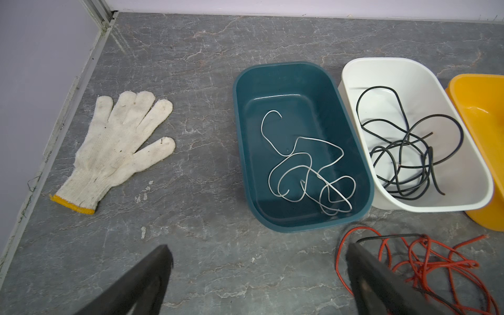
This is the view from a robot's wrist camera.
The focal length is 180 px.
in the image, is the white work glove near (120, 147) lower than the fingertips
No.
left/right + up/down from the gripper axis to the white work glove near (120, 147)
Left by 220 millimeters; down by 33 millimeters.
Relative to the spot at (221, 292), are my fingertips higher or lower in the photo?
Higher.
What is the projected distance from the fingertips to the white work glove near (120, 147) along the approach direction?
Roughly 208 millimeters.
